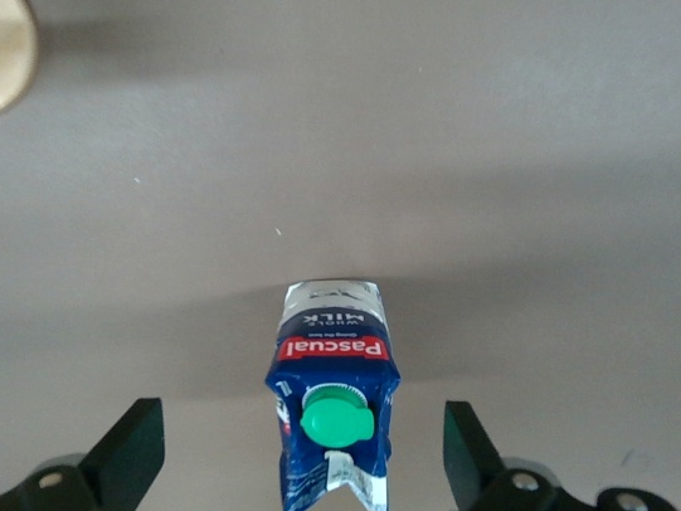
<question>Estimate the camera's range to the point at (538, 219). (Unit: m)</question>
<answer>About 0.411 m.</answer>
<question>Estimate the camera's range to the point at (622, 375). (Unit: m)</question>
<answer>About 0.445 m.</answer>
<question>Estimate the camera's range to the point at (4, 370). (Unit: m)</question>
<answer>About 0.426 m.</answer>
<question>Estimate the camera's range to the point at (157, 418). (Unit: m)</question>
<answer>About 0.147 m.</answer>
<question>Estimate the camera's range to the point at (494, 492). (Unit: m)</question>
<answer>About 0.103 m.</answer>
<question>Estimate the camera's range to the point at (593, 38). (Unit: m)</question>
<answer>About 0.381 m.</answer>
